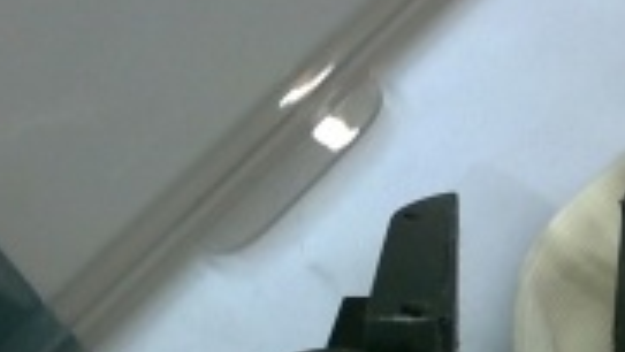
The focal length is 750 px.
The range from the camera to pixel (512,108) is 135 millimetres.
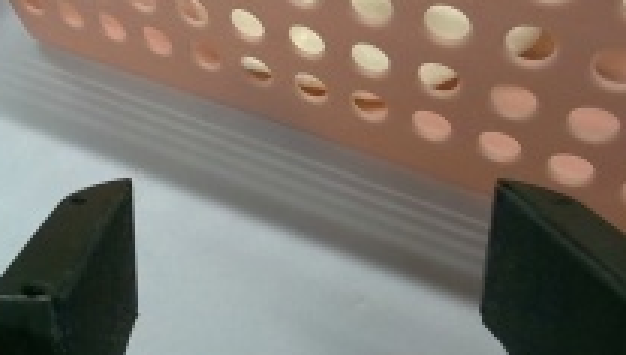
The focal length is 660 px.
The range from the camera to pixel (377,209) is 164 millimetres.
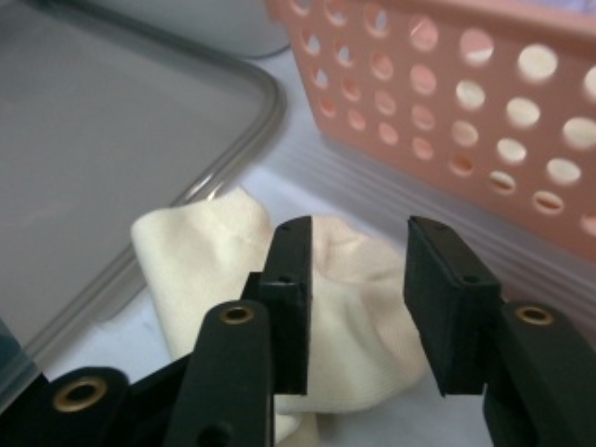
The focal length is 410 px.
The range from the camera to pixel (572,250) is 128 millimetres.
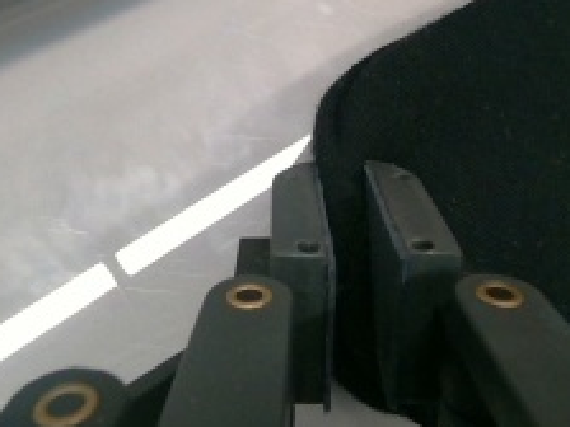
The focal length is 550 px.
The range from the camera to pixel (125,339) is 106 millimetres.
